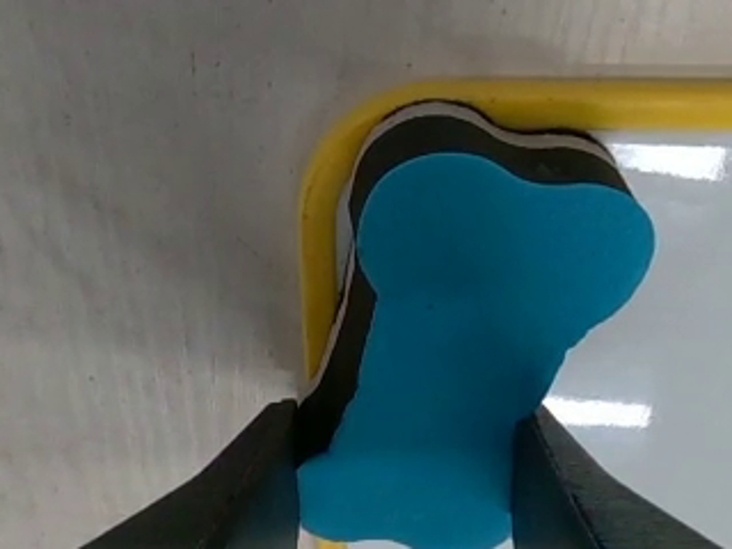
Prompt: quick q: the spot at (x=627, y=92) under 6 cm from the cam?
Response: nope

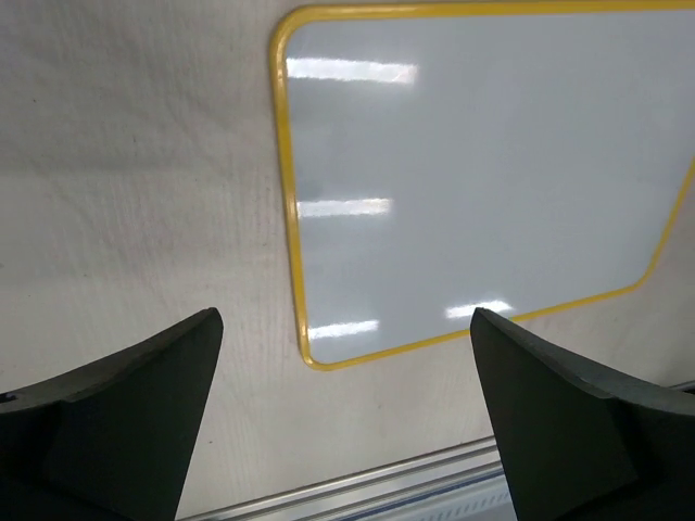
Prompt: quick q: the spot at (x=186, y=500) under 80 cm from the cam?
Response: yep

